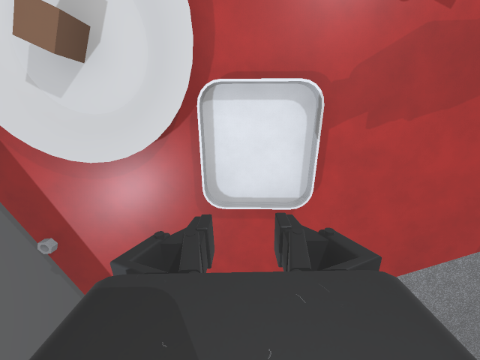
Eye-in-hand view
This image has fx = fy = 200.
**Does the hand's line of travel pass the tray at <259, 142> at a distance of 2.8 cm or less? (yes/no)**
no

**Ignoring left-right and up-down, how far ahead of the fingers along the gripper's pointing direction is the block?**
10.0 cm along the approach axis.

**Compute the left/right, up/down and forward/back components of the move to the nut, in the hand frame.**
Travel 27.9 cm to the left, 11.1 cm down and 13.3 cm forward.

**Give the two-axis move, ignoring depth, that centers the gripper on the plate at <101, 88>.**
About 15.8 cm to the left and 9.5 cm up.

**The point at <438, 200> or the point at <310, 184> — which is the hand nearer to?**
Pretty sure it's the point at <310, 184>.

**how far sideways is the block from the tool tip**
It comes to 16.8 cm to the left.

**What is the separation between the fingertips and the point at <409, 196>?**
It's 26.1 cm.

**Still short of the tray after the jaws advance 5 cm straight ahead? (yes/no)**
yes

